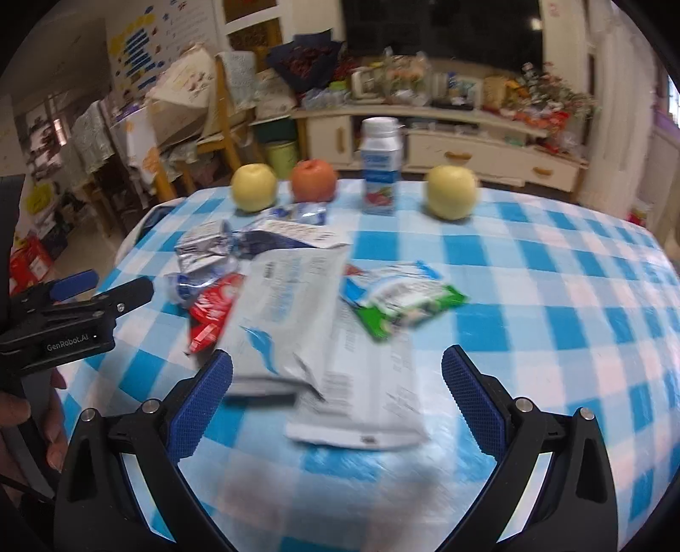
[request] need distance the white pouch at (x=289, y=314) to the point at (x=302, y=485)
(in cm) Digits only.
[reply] 13.0
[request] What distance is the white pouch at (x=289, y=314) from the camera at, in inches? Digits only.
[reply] 7.4
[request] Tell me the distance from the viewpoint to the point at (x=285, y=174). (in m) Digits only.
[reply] 1.589
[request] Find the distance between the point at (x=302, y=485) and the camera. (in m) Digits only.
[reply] 0.140
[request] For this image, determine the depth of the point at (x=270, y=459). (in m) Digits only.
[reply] 0.155
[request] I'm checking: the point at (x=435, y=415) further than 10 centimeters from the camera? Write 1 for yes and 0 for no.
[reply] 1
